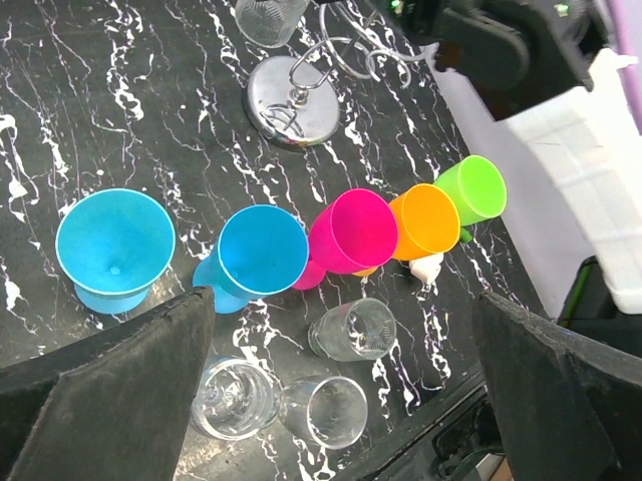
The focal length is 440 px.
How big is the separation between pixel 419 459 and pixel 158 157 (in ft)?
1.73

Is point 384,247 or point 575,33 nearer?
point 575,33

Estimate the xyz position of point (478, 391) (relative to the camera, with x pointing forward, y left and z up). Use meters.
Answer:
(0.660, -0.248, -0.236)

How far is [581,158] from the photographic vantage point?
0.850 ft

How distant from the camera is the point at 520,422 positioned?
0.10m

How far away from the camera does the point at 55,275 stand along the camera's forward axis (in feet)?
1.52

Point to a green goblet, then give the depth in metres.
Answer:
(473, 189), 0.533 metres

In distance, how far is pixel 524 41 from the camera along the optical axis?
0.22 m

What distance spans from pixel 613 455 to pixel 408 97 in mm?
760

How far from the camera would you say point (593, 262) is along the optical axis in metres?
0.37

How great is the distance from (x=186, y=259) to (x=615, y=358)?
1.615ft

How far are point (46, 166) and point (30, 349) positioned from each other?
193 millimetres

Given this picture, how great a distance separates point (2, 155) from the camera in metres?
0.47

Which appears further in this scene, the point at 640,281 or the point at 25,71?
the point at 25,71

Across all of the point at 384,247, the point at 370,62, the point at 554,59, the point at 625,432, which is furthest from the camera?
the point at 370,62

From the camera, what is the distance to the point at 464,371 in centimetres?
65.9

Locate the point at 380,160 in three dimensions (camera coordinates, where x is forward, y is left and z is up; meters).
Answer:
(0.695, -0.097, 0.128)

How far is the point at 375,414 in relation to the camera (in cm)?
57.6

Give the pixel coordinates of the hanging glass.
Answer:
(270, 15)
